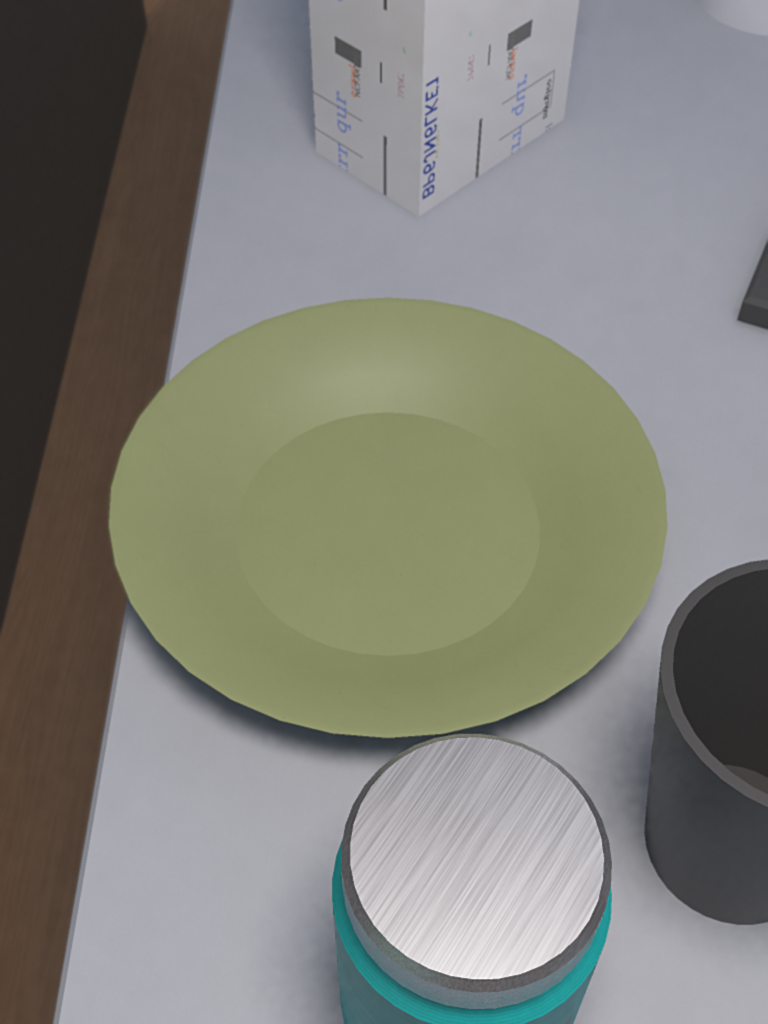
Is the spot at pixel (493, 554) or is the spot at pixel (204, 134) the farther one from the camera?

spot at pixel (204, 134)

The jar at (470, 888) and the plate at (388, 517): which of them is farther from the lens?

plate

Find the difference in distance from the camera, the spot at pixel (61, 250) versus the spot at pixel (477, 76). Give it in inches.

42.0

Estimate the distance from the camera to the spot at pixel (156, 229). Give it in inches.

70.3

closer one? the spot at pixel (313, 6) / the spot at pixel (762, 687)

spot at pixel (762, 687)

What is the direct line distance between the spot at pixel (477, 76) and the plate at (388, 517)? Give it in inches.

7.9

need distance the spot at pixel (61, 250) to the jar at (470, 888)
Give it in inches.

56.9

